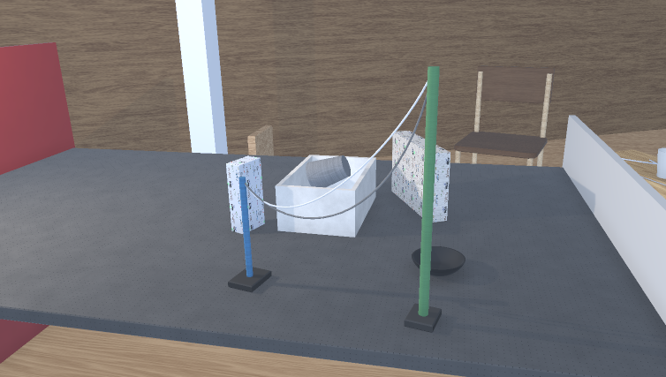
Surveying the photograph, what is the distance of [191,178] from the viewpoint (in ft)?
5.847

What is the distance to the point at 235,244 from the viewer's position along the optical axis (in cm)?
127.4

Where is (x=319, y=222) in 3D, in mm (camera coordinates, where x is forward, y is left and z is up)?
(1310, 34, -83)

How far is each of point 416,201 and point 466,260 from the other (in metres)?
0.302

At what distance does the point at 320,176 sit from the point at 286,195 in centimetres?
11.8

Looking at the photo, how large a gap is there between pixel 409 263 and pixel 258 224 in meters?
0.421

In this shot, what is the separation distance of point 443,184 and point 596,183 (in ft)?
1.354

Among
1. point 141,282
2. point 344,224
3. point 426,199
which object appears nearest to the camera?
point 426,199

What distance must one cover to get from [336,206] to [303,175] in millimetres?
244

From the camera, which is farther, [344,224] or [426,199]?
[344,224]

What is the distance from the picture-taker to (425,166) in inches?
33.45

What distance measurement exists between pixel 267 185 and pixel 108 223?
0.492m

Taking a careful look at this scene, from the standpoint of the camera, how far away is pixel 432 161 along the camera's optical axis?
84.3 centimetres

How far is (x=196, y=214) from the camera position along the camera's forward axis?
1.462 meters

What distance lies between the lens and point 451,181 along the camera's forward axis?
5.578 ft

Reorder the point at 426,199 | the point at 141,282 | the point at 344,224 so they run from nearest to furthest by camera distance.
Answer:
1. the point at 426,199
2. the point at 141,282
3. the point at 344,224

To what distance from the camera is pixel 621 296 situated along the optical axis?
39.94 inches

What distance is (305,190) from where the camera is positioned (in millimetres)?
1292

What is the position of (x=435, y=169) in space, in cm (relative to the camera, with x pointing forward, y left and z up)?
(133.3, -25.7, 4.6)

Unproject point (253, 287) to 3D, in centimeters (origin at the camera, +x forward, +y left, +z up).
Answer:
(105.0, 15.8, -19.6)

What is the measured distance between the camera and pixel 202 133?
8.865 ft

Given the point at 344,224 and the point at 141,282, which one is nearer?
the point at 141,282
